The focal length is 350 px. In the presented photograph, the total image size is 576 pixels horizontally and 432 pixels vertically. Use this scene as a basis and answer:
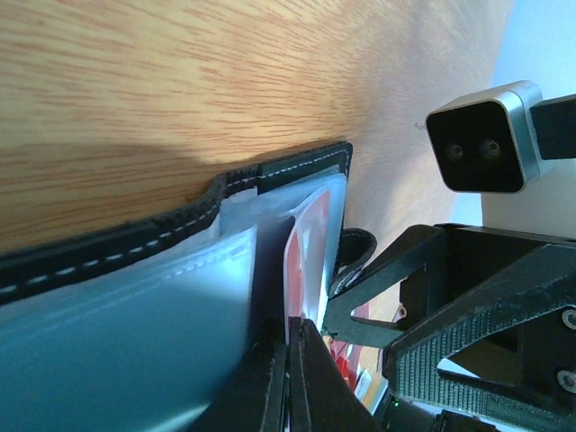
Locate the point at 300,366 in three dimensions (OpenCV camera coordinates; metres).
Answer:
(0.003, 0.030, 0.069)

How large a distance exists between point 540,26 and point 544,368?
2.082 feet

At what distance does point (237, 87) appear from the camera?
0.077 meters

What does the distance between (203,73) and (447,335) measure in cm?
9.9

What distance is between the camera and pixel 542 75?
560 mm

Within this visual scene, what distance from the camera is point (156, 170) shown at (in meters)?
0.065

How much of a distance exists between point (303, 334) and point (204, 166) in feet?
0.145

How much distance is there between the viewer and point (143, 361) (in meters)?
0.067

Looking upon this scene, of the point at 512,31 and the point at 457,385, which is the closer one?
the point at 457,385

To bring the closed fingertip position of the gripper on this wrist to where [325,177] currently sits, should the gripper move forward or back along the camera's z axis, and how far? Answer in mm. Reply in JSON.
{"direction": "forward", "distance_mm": 26}

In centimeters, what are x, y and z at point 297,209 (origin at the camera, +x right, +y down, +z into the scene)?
(0.3, -0.1, 10.0)

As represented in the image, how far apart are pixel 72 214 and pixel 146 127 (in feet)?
0.061

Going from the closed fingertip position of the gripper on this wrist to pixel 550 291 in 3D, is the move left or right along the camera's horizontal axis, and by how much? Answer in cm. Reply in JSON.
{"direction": "right", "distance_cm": 8.1}

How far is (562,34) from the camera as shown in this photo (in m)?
0.539

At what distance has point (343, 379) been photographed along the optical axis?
62 mm

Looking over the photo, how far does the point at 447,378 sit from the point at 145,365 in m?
0.090

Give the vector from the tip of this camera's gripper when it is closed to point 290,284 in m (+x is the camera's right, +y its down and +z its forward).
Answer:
(0.001, -0.014, 0.002)

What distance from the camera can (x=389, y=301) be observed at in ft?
1.050

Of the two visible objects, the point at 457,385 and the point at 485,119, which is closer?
the point at 457,385

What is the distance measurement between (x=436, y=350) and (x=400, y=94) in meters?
0.126

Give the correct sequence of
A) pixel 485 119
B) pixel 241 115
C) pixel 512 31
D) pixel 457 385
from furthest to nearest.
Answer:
pixel 512 31, pixel 485 119, pixel 457 385, pixel 241 115

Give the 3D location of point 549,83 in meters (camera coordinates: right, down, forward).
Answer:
(0.422, -0.208, 0.557)

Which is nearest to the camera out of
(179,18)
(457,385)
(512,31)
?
(179,18)

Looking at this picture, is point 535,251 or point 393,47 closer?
point 535,251

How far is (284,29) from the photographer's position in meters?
0.085

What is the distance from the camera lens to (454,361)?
16.9cm

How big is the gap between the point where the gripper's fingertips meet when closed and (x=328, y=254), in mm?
44
